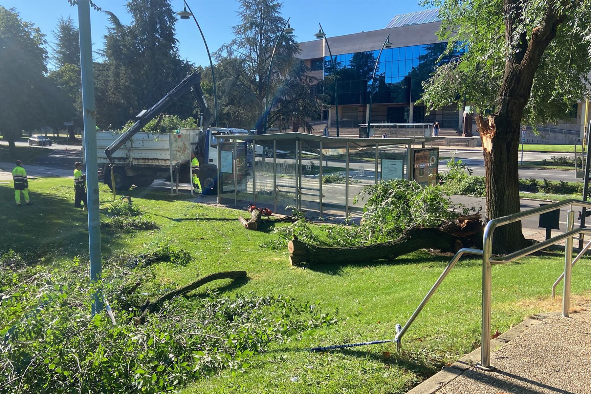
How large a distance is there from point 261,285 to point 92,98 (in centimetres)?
396

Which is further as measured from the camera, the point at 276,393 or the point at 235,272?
the point at 235,272

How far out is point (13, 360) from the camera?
4.41 m

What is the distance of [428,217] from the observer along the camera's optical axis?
9102 millimetres

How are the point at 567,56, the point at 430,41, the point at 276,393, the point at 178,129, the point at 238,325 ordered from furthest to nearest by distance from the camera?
1. the point at 430,41
2. the point at 178,129
3. the point at 567,56
4. the point at 238,325
5. the point at 276,393

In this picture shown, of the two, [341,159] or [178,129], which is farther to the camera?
[178,129]

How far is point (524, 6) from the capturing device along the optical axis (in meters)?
8.20

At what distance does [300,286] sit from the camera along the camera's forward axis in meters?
7.74

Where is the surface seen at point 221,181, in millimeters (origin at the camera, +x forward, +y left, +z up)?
(17891, 2829, 593)

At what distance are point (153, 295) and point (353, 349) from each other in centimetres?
424

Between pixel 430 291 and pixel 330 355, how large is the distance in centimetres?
114

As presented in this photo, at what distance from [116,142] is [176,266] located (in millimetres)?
11966

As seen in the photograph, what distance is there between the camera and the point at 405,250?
8.83 meters

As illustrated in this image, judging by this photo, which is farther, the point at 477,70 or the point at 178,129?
the point at 178,129

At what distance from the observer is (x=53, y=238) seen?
1172 centimetres

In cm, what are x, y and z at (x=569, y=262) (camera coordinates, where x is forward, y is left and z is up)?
(472, -275, -65)

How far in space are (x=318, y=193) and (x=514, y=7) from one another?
314 inches

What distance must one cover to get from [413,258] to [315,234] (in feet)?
9.25

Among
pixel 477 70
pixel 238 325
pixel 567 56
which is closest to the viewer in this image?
pixel 238 325

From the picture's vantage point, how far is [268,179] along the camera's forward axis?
53.9 feet

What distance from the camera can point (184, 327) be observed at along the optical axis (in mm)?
5570

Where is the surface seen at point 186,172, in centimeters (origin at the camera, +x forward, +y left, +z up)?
(2133, 492, 112)

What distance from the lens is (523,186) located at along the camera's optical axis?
19938mm
